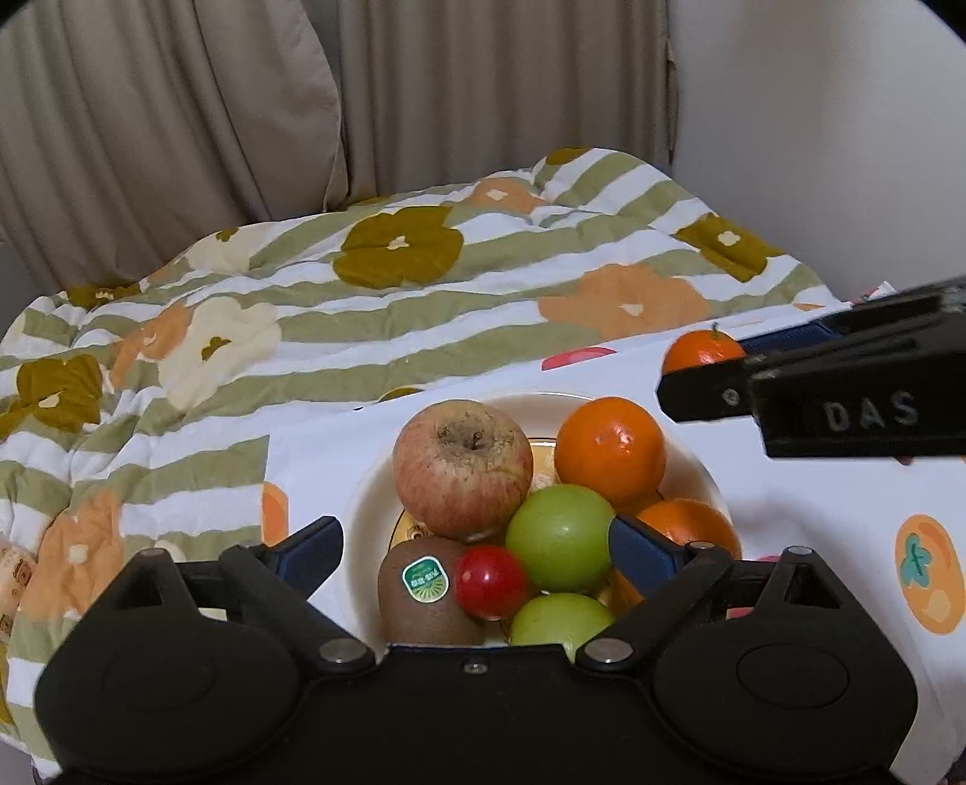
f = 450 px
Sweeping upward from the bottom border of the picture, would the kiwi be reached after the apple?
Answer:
No.
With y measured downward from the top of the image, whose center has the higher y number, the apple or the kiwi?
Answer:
The kiwi.
